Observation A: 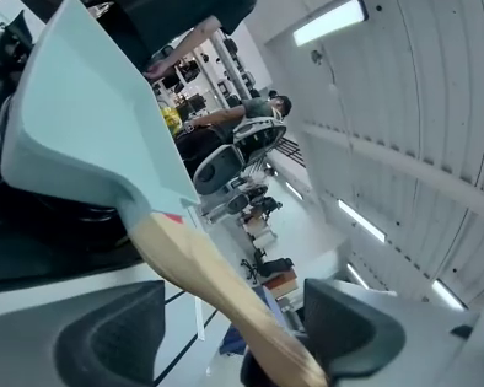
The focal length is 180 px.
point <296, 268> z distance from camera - 14.8 ft
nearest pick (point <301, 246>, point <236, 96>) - point <236, 96>
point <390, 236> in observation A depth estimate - 9.4 ft
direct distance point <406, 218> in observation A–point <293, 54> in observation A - 10.4 ft
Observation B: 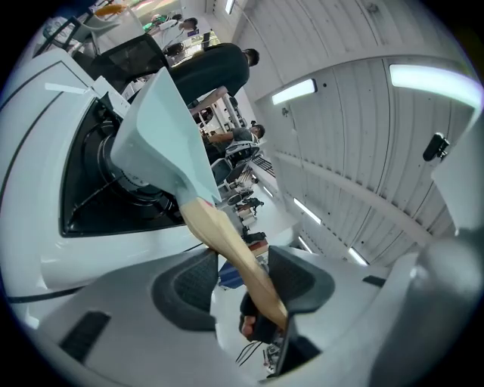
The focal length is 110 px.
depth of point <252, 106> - 10.2 ft
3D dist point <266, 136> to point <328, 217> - 10.5 ft
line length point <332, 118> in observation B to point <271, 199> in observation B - 13.9 ft
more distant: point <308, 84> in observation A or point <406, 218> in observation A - point <308, 84> in observation A
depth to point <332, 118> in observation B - 4.5 ft
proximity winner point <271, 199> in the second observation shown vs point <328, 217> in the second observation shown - point <328, 217> in the second observation shown
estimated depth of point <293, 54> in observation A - 8.6 ft
